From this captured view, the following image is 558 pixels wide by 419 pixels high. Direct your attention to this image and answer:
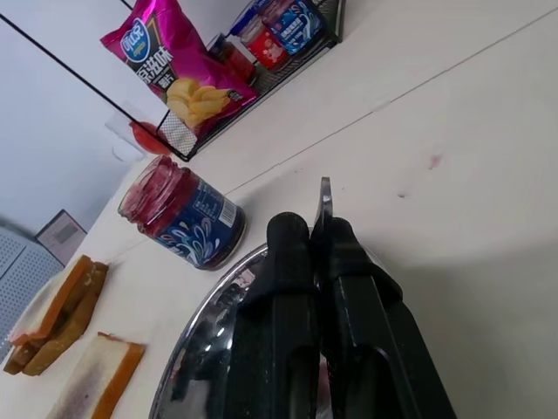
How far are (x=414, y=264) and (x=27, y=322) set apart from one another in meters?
0.49

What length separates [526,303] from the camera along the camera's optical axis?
105 mm

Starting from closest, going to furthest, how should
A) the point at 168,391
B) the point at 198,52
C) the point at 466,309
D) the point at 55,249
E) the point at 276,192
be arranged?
1. the point at 466,309
2. the point at 168,391
3. the point at 276,192
4. the point at 198,52
5. the point at 55,249

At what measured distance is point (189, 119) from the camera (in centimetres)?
49.1

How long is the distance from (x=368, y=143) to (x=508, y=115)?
0.08m

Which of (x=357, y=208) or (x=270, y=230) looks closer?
(x=270, y=230)

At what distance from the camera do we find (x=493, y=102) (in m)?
0.17

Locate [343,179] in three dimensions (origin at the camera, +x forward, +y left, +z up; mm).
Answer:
(216, -43, 19)

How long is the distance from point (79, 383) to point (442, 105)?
0.35 meters

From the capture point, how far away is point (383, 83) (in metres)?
0.25

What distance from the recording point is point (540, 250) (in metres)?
0.11

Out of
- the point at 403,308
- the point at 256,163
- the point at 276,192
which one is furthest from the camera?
the point at 256,163

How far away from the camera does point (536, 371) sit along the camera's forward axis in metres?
0.09

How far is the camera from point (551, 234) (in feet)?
0.36

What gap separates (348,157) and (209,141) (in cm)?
32.1

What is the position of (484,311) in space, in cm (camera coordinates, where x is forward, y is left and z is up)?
(11.1, -6.9, -3.3)

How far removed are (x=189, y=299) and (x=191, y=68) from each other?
0.30 metres

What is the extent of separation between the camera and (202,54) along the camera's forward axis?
0.44 meters

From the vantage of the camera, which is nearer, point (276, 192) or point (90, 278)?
point (276, 192)

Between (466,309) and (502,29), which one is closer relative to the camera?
(466,309)

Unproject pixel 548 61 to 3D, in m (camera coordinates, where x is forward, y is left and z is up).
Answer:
(0.157, -0.127, 0.069)

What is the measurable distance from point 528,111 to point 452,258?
0.08 meters

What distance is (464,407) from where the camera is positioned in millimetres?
100
